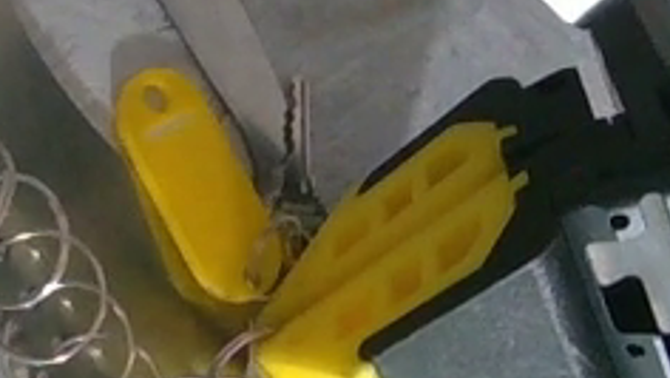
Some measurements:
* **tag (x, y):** (x=185, y=169)
